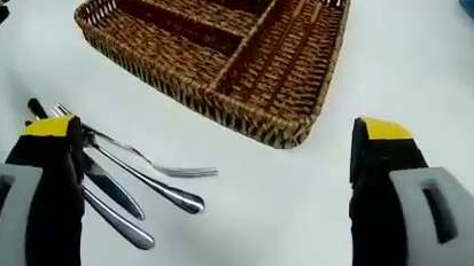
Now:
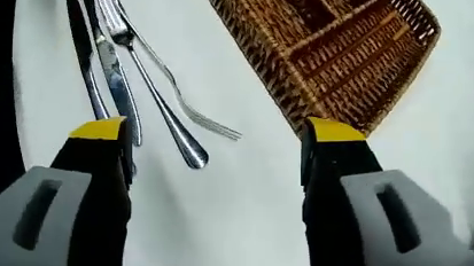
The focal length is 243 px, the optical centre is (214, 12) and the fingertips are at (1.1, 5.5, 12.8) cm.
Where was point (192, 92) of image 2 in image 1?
[160, 155]
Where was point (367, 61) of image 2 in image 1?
[296, 53]
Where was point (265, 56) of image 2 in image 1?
[199, 98]
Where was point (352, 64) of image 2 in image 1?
[283, 64]
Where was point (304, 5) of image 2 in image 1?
[215, 41]
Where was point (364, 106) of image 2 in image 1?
[312, 88]
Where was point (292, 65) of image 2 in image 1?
[221, 94]
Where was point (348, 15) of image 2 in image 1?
[253, 29]
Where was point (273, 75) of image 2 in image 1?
[215, 109]
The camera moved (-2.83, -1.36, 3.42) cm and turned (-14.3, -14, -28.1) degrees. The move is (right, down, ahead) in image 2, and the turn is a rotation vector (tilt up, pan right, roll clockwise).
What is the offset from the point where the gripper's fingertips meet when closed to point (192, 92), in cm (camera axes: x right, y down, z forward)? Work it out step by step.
Same point in image 1: (160, 155)
Lens distortion: too large to triangulate
Estimated depth ≈ 21.5 cm
Right of the camera ≈ -2.0 cm
Down from the camera ≈ 7.4 cm
Offset = (right, down, depth) − fingertips = (-2.0, 7.4, 21.5) − (1.1, 5.5, 12.8) = (-3.1, 1.9, 8.7) cm
Is that point where the fingertips would close? no
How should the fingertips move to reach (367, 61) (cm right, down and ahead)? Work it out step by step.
Same point in image 1: (296, 53)
Lens distortion: too large to triangulate
Estimated depth ≈ 23.8 cm
Right of the camera ≈ 17.9 cm
Down from the camera ≈ 5.7 cm
Offset = (right, down, depth) − fingertips = (17.9, 5.7, 23.8) − (1.1, 5.5, 12.8) = (16.8, 0.2, 11.0) cm
Is that point where the fingertips would close? no
